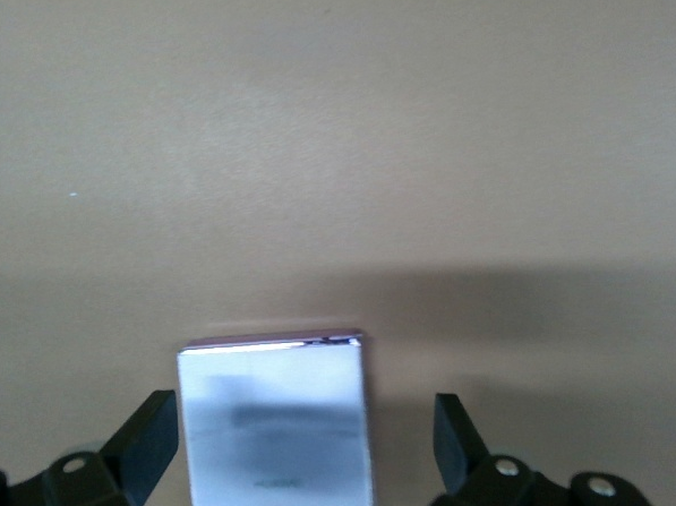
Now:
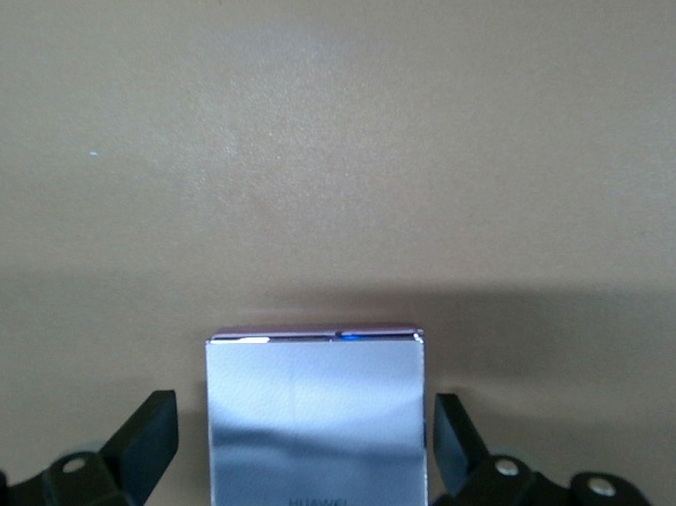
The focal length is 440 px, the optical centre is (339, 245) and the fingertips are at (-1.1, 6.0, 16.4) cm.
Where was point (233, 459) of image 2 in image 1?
[207, 450]
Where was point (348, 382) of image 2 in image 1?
[298, 381]
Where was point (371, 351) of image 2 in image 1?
[316, 355]
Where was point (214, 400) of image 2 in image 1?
[187, 401]
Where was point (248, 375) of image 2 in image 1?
[215, 379]
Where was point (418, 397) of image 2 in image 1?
[358, 392]
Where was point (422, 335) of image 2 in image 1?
[363, 337]
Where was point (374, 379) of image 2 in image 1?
[319, 379]
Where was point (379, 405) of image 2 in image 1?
[325, 400]
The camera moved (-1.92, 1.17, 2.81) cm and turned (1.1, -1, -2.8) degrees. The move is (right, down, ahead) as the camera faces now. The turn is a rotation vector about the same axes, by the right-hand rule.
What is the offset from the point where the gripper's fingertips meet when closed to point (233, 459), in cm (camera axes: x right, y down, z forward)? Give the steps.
Same point in image 1: (207, 450)
Lens distortion: small
With the camera's turn undone = (207, 450) rotated by (-1.1, 1, 2.8) degrees = (204, 453)
Disparity in x = 204 - 233 = -29 px
Pixels from centre = 204 - 339 = -135 px
Depth = (focal length * move right - pixels from centre * move ahead) / disparity = (440 * (-1.92) - (-135) * 2.81) / (-29) = (-844.8 - (-379.35)) / (-29) = -465.45 / (-29) = 16.1 cm
Right of the camera = (x - centre x) * depth / focal length = (233 - 339) * 16.1 / 440 = -3.9 cm
Down from the camera = (y - centre y) * depth / focal length = (459 - 245) * 16.1 / 440 = 7.8 cm
Offset = (right, down, depth) - fingertips = (-3.9, 7.8, 16.1) - (-1.1, 6.0, 16.4) = (-2.8, 1.8, -0.3) cm
Is that point where the fingertips would close? no
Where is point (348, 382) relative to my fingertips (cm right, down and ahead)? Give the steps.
Same point in image 1: (298, 381)
Lens distortion: small
With the camera's turn undone = (298, 381) rotated by (-1.1, 1, 2.8) degrees = (299, 388)
Disparity in x = 299 - 348 = -49 px
Pixels from centre = 299 - 339 = -40 px
Depth = (focal length * move right - pixels from centre * move ahead) / disparity = (440 * (-1.92) - (-40) * 2.81) / (-49) = (-844.8 - (-112.4)) / (-49) = -732.4 / (-49) = 14.9 cm
Right of the camera = (x - centre x) * depth / focal length = (348 - 339) * 14.9 / 440 = 0.3 cm
Down from the camera = (y - centre y) * depth / focal length = (382 - 245) * 14.9 / 440 = 4.6 cm
Offset = (right, down, depth) - fingertips = (0.3, 4.6, 14.9) - (-1.1, 6.0, 16.4) = (1.4, -1.4, -1.5) cm
Is that point where the fingertips would close? maybe
